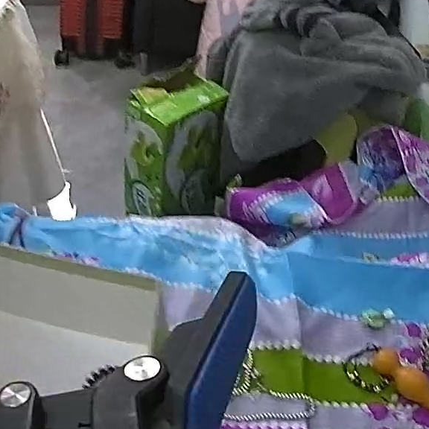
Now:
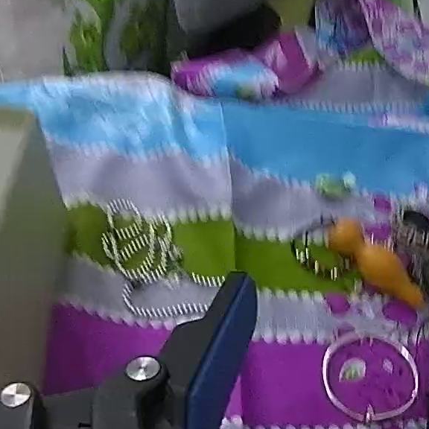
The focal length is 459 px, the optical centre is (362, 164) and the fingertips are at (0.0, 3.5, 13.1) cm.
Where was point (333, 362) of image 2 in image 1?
out of view
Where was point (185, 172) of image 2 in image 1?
[262, 311]
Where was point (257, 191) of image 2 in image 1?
[317, 325]
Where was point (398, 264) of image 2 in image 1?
[425, 380]
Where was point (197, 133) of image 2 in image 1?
[267, 276]
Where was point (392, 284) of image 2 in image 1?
[421, 396]
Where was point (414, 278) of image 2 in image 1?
out of view
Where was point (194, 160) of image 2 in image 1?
[268, 301]
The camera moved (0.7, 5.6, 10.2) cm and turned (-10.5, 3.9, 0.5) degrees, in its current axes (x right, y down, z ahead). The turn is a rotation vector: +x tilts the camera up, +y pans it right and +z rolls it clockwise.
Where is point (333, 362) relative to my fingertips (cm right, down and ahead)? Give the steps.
In image 1: out of view, so can't triangulate
Depth ~ 27.5 cm
Right of the camera ~ -1.9 cm
Down from the camera ~ 12.8 cm
Offset = (right, down, depth) - fingertips = (-1.9, 12.8, 27.5) - (0.0, 3.5, 13.1) = (-1.9, 9.3, 14.4) cm
Is that point where the fingertips would close? no
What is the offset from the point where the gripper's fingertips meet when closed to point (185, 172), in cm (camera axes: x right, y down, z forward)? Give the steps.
In image 1: (262, 311)
Lens distortion: too large to triangulate
Depth ~ 31.3 cm
Right of the camera ~ -12.7 cm
Down from the camera ~ 0.6 cm
Offset = (right, down, depth) - fingertips = (-12.7, 0.6, 31.3) - (0.0, 3.5, 13.1) = (-12.7, -2.9, 18.2) cm
Is that point where the fingertips would close? no
